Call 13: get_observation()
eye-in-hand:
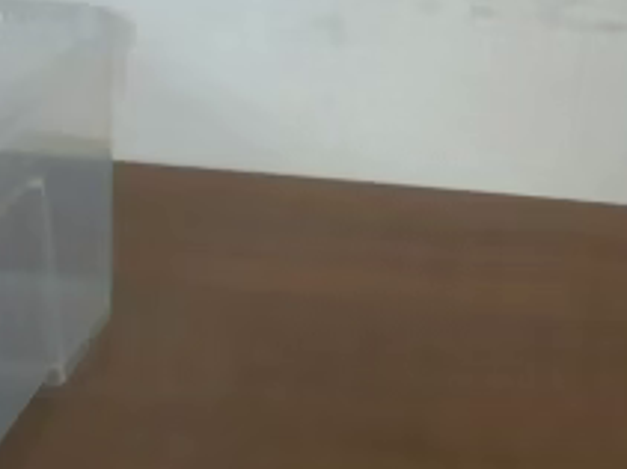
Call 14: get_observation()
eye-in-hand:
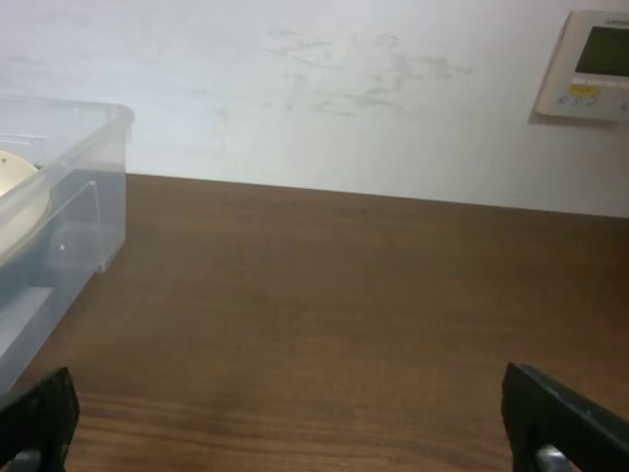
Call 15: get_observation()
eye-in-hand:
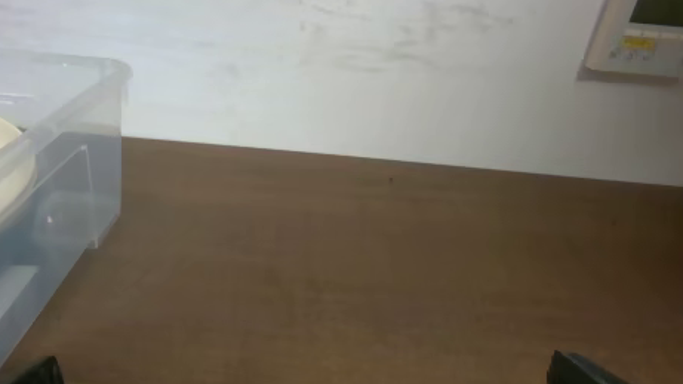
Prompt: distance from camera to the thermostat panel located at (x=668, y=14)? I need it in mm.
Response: 556

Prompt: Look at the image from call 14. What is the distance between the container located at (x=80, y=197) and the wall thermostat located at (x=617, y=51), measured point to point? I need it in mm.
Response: 616

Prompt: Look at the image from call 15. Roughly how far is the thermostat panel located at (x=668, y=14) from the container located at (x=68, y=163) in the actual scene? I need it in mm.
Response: 614

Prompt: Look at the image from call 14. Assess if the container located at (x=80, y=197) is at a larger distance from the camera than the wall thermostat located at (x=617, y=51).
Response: nope

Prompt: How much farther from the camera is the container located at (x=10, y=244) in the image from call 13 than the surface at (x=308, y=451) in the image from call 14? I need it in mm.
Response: 83

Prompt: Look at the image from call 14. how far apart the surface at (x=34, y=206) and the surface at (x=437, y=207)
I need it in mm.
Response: 508

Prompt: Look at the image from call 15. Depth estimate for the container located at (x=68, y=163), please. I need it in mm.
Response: 309

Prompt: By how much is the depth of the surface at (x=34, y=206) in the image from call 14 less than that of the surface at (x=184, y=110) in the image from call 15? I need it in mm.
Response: 338

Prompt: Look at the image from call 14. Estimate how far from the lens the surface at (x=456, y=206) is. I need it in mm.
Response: 632

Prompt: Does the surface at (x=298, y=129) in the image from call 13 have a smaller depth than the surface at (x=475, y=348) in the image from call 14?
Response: nope

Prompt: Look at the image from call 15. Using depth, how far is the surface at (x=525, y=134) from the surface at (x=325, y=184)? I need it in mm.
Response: 266

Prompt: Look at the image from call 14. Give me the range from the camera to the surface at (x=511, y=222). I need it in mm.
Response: 610

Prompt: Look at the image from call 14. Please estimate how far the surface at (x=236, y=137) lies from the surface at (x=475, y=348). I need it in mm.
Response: 392

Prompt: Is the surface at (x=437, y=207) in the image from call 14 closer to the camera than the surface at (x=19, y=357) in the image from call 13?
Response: nope

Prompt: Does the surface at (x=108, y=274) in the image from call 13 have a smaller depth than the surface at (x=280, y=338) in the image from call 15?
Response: nope

